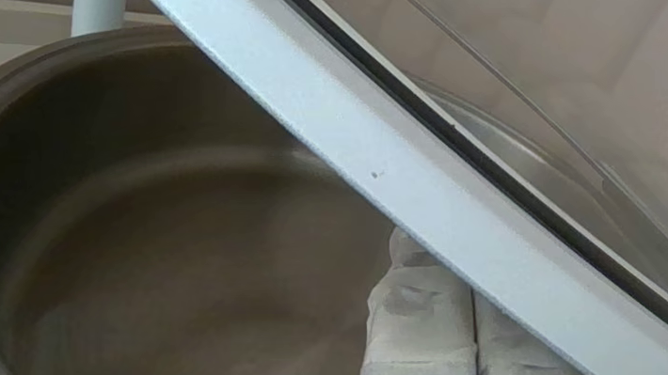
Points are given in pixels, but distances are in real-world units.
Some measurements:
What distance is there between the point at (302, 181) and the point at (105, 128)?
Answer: around 13.0 cm
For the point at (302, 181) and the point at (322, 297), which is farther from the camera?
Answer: the point at (302, 181)
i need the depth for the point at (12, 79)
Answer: around 23.6 cm
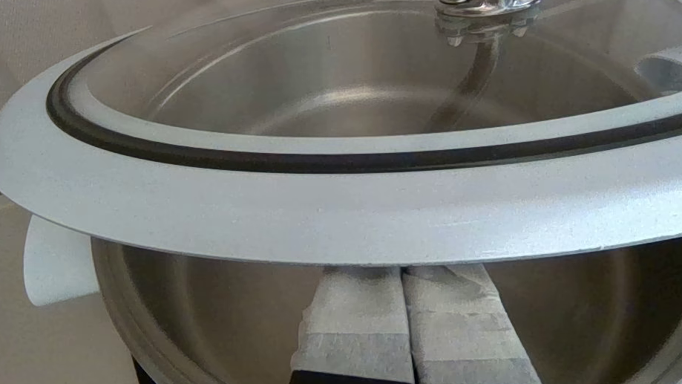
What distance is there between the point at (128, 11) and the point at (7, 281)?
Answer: around 22.0 cm
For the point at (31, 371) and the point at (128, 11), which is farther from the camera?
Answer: the point at (128, 11)
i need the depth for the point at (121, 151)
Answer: around 11.5 cm
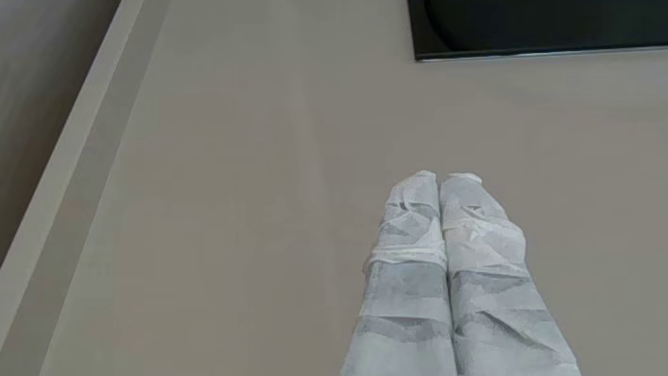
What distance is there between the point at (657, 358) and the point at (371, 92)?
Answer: around 21.6 cm
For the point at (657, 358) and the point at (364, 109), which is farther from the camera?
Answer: the point at (364, 109)
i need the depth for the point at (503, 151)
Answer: around 33.4 cm
